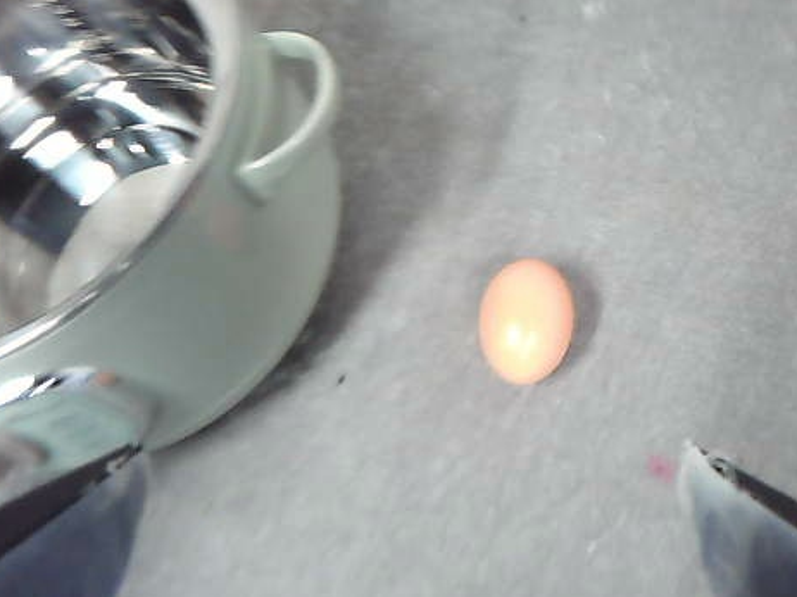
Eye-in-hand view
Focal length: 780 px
- Tell me the distance between the camera and the egg at (527, 320). Tell me briefly.
- Looks like 0.339 metres.
- How wide do my fingers need to spread to hold the egg at (527, 320)? Tell me briefly.
- roughly 0.043 metres
